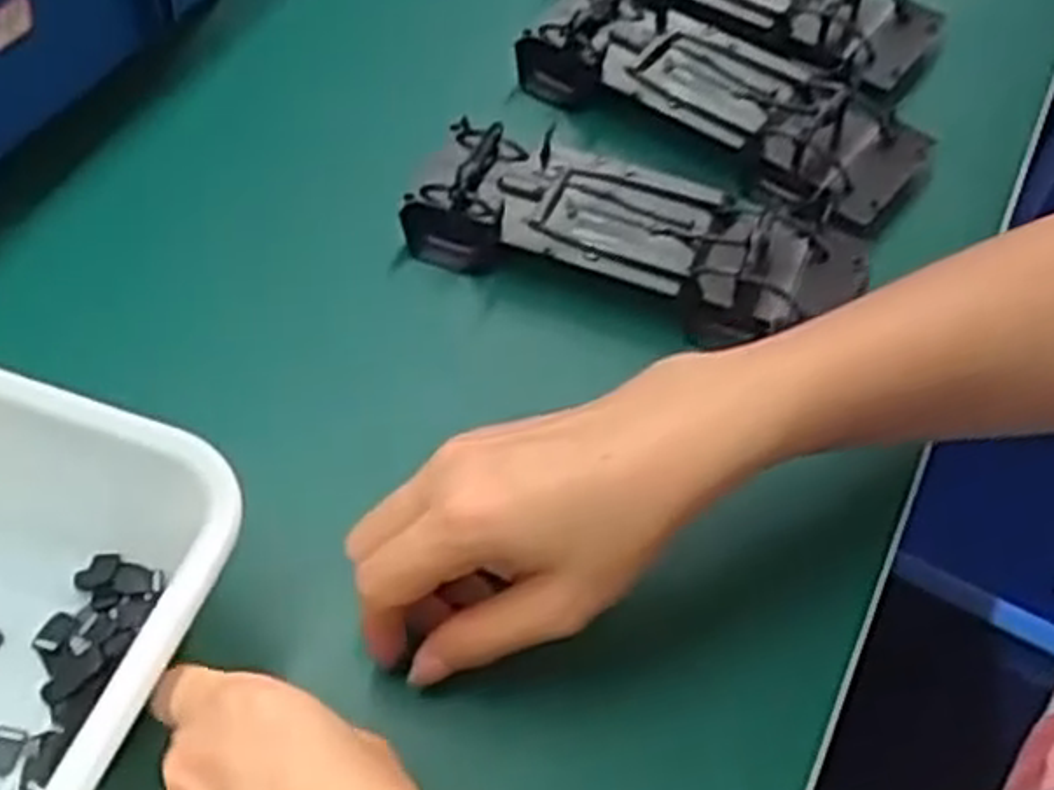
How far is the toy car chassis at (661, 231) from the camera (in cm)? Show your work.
Edges: (429, 167), (859, 295)
Actual span ≈ 19.6 cm
Span in pixels = √((859 - 429)² + (295 - 167)²) = 449 px
Focal length ≈ 1190 px
Depth = focal length × actual span / span in pixels = 1190 × 19.6 / 449 = 51.9 cm
